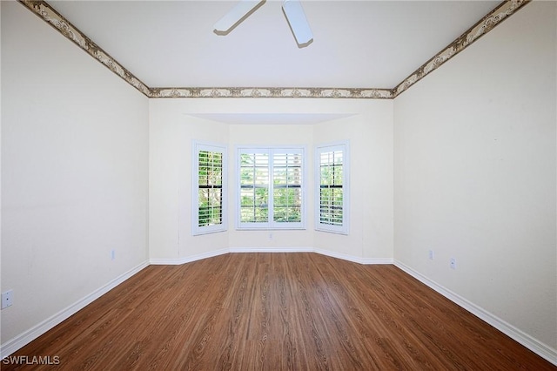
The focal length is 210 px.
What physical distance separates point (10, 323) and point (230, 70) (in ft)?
10.2

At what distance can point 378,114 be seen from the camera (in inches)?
134

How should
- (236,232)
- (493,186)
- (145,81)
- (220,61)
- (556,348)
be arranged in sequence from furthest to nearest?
(236,232) → (145,81) → (220,61) → (493,186) → (556,348)

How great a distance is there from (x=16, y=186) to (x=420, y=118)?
411cm

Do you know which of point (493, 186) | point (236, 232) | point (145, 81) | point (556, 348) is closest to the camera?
point (556, 348)

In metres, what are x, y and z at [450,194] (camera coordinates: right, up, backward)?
(1.88, -0.10, -2.31)

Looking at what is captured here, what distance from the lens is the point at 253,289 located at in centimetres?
248

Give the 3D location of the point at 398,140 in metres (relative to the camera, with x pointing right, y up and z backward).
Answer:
(1.85, 0.69, -3.26)

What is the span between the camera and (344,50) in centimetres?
239

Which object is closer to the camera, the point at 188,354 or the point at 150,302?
the point at 188,354

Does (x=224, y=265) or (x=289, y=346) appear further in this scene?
(x=224, y=265)

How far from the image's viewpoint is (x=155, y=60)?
2617 millimetres

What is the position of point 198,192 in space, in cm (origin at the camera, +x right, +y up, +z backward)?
(-133, -12, -354)

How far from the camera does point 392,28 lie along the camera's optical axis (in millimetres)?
2070

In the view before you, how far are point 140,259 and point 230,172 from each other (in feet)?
6.35

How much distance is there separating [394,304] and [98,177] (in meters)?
3.48

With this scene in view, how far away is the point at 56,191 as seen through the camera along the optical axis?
73.9 inches

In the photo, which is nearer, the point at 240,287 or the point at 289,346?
the point at 289,346

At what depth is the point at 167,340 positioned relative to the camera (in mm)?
1662

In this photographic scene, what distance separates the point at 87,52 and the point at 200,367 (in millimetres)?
3122

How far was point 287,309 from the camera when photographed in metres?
2.07

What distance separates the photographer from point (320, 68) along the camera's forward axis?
2.76 metres

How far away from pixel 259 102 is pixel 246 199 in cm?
172
